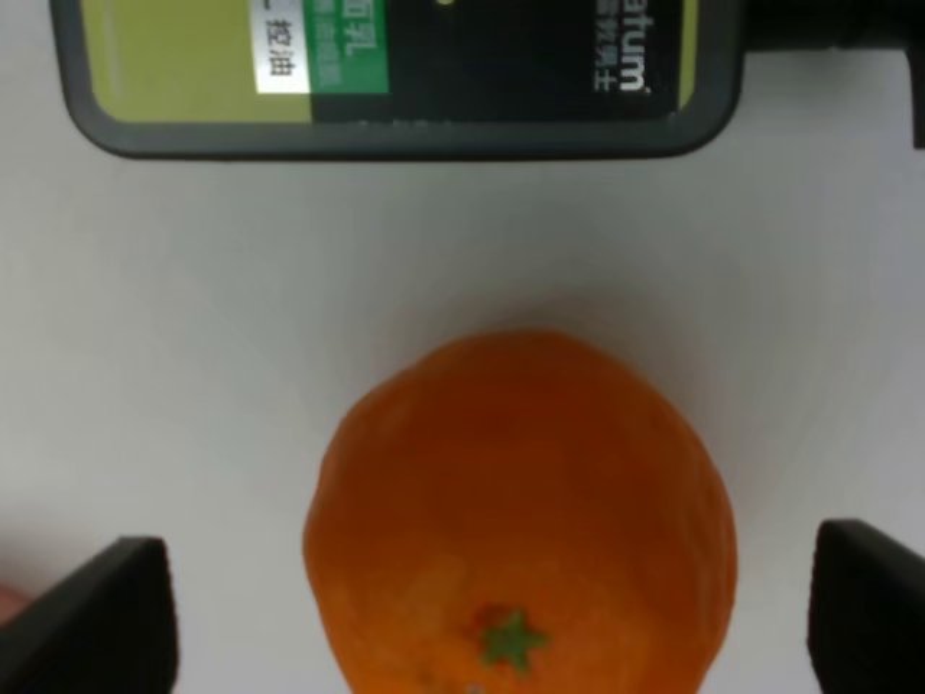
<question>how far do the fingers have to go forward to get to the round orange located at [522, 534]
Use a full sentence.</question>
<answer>The along-axis distance from the fingertips to the round orange located at [522, 534] works out to 1.7 cm.</answer>
